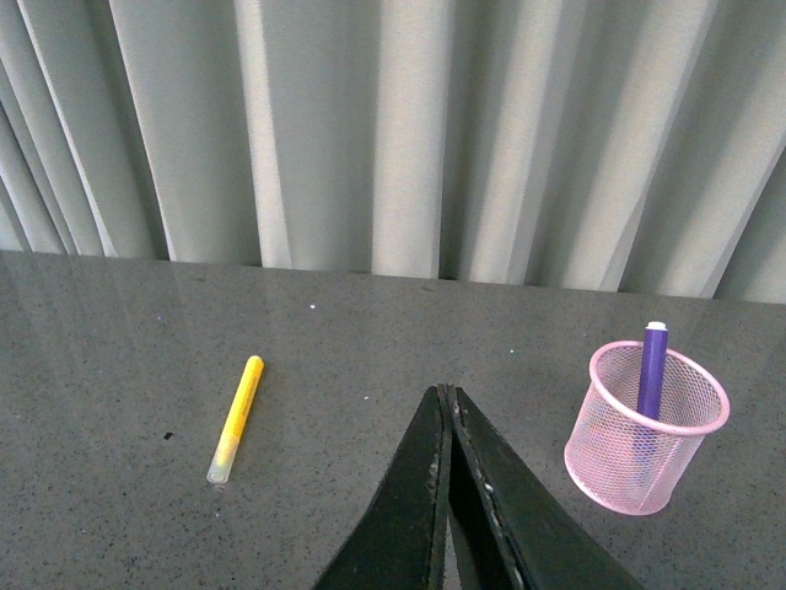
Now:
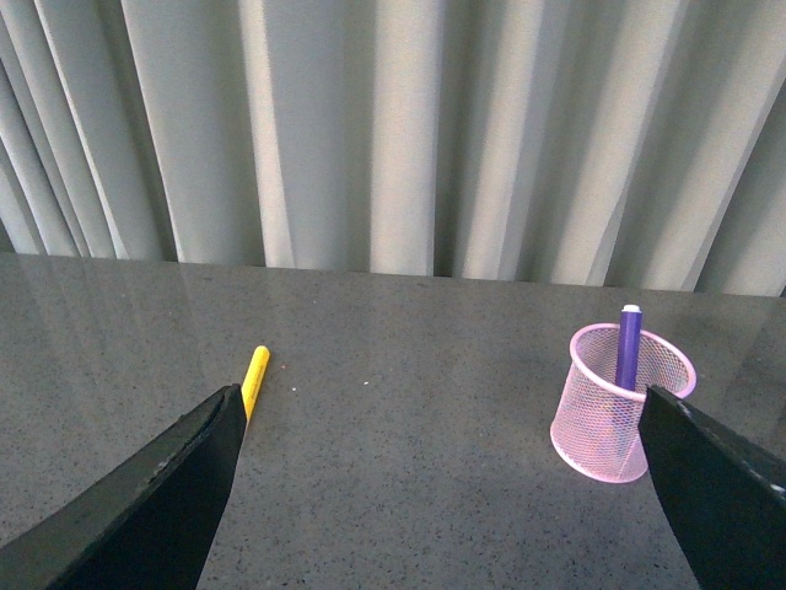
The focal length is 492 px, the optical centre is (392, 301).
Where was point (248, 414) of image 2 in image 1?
[238, 434]
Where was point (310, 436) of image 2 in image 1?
[304, 458]
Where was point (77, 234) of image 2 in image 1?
[63, 229]
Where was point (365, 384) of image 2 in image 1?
[365, 399]
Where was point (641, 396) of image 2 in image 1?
[668, 427]
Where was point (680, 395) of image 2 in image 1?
[713, 426]
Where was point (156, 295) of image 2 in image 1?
[145, 297]
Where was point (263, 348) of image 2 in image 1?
[256, 358]
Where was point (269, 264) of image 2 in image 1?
[265, 264]
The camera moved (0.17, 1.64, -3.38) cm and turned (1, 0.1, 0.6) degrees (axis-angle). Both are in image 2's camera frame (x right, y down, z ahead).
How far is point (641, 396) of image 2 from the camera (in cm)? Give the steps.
Match in image 1: (668, 427)
Lens distortion: small
Corrected for the turn = (668, 427) rotated by (-1, -0.1, -0.6) degrees = (669, 433)
Shift in y = 433 - 396 = 37 px
Pixels from centre = 433 - 301 = 132 px
Depth = (focal length * move down - pixels from centre * move ahead) / shift = (492 * 1.64 - 132 * (-3.38)) / 37 = (806.88 - (-446.16)) / 37 = 1253.04 / 37 = 33.9 cm
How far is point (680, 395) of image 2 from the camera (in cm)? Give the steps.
Match in image 1: (713, 426)
Lens distortion: small
Corrected for the turn = (713, 426) rotated by (-1, -0.1, -0.6) degrees = (715, 432)
Shift in y = 432 - 395 = 37 px
Pixels from centre = 432 - 301 = 131 px
Depth = (focal length * move down - pixels from centre * move ahead) / shift = (492 * 1.64 - 131 * (-3.38)) / 37 = (806.88 - (-442.78)) / 37 = 1249.66 / 37 = 33.8 cm
